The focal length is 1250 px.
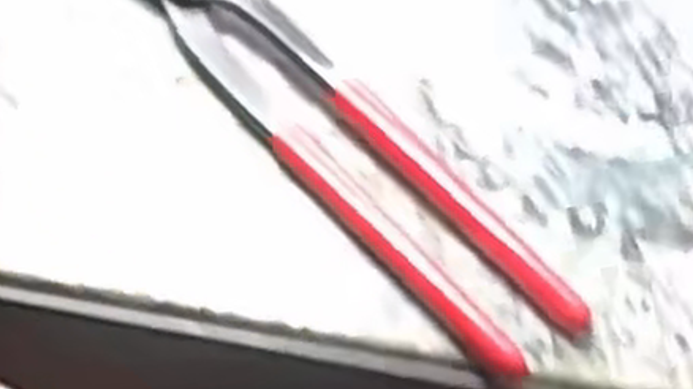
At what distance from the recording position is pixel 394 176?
1.290 feet

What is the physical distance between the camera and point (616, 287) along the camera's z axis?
0.383 metres

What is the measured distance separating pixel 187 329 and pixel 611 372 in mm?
124

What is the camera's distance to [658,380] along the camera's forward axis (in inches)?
14.26

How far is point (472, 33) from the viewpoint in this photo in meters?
0.421

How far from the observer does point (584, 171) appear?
1.272ft

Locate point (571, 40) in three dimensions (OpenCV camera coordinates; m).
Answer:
(0.074, -0.051, 0.419)

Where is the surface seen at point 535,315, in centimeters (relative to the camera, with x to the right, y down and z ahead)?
(5.6, 3.6, 37.2)

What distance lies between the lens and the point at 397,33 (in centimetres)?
42.5

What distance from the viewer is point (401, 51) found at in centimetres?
42.2

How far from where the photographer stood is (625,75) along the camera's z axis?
415 mm

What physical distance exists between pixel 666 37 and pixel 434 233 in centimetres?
10.6

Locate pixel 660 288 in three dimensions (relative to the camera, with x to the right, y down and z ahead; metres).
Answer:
(0.094, 0.028, 0.383)

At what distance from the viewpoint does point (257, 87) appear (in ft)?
1.337

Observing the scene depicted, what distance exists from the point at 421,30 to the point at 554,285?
104mm

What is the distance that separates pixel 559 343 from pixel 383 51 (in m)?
0.118

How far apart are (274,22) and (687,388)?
0.172m

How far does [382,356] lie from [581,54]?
0.125m
